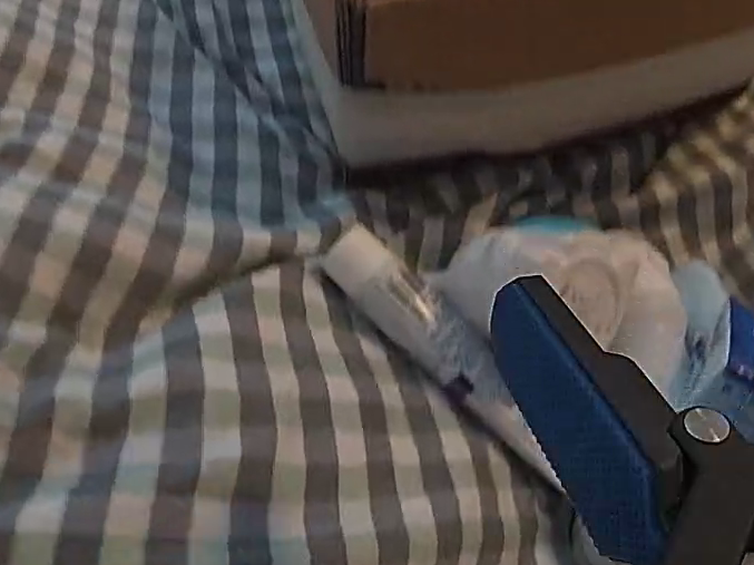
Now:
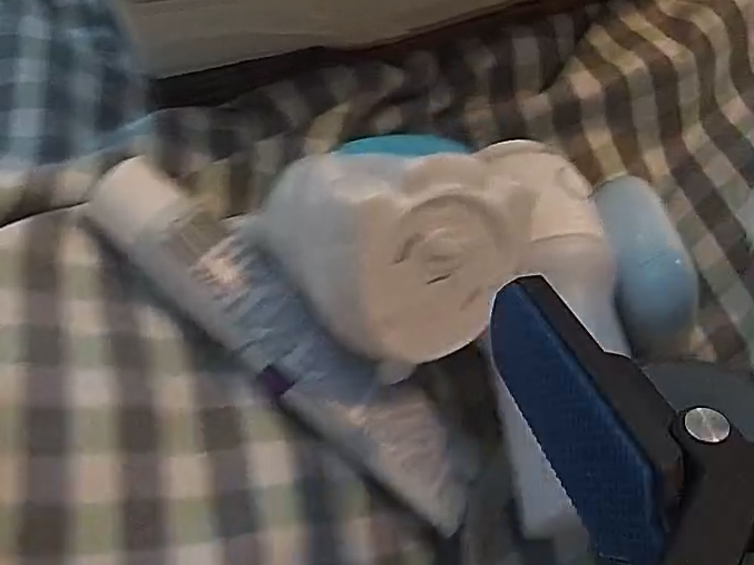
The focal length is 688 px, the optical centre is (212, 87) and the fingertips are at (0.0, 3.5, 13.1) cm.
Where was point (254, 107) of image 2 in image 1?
[418, 192]
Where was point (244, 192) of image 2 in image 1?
[417, 255]
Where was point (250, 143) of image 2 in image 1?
[419, 219]
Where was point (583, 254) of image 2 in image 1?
[664, 309]
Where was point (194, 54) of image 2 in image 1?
[391, 149]
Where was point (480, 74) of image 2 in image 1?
[585, 177]
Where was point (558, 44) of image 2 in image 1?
[643, 156]
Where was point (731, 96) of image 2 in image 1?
out of view
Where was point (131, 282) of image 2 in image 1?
[352, 316]
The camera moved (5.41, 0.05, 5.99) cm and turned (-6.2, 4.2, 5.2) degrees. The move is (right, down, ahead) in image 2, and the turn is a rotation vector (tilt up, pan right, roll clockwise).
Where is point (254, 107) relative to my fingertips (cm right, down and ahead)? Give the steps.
In image 1: (418, 192)
Lens distortion: too large to triangulate
Estimated depth ≈ 21.9 cm
Right of the camera = (x − centre x) × depth ÷ focal length = (254 − 212) × 21.9 ÷ 688 = 1.3 cm
Down from the camera = (y − centre y) × depth ÷ focal length = (107 − 87) × 21.9 ÷ 688 = 0.6 cm
From the fingertips = (right, down, depth) − fingertips = (1.3, 0.6, 21.9) − (0.0, 3.5, 13.1) = (1.3, -2.9, 8.8) cm
Would the fingertips close on that exact spot? no
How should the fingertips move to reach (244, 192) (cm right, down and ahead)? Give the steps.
In image 1: (417, 255)
Lens distortion: too large to triangulate
Estimated depth ≈ 19.7 cm
Right of the camera = (x − centre x) × depth ÷ focal length = (244 − 212) × 19.7 ÷ 688 = 0.9 cm
Down from the camera = (y − centre y) × depth ÷ focal length = (192 − 87) × 19.7 ÷ 688 = 3.0 cm
From the fingertips = (right, down, depth) − fingertips = (0.9, 3.0, 19.7) − (0.0, 3.5, 13.1) = (0.9, -0.5, 6.6) cm
Would the fingertips close on that exact spot? no
